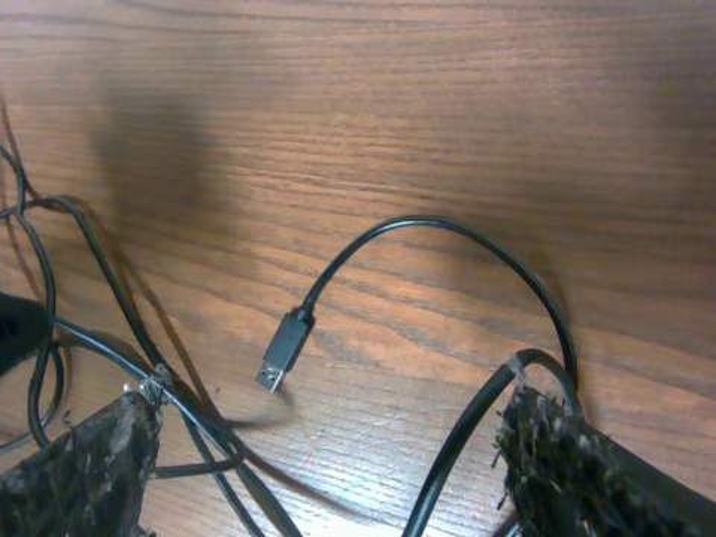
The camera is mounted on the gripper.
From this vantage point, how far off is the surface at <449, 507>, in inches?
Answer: approximately 8.4 in
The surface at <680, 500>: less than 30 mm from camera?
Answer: no
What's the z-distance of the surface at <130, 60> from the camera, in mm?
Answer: approximately 326 mm
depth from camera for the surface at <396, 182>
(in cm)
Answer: approximately 25.4 cm
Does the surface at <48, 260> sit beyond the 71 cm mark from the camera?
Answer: no
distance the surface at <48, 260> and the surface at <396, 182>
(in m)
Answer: approximately 0.235 m
